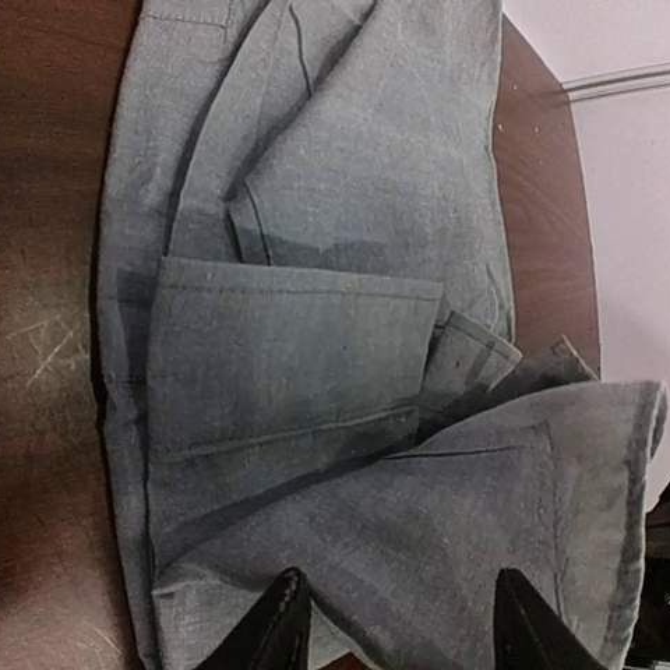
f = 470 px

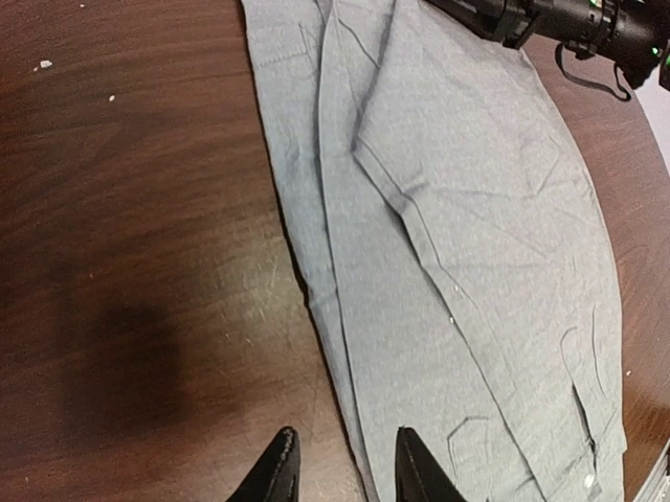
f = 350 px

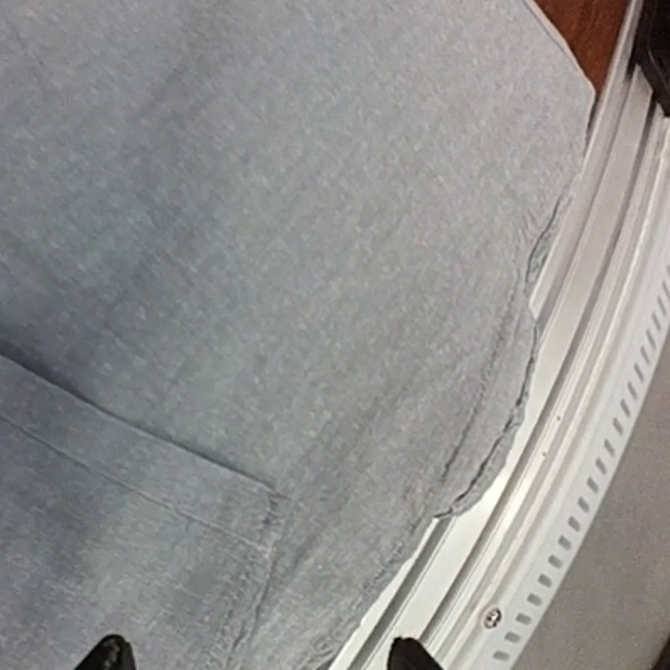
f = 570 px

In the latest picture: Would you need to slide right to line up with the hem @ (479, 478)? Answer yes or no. Yes.
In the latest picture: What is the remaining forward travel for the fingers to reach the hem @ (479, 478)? Roughly 3 inches.
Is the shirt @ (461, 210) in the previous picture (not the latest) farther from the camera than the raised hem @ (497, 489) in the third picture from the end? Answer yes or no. Yes.
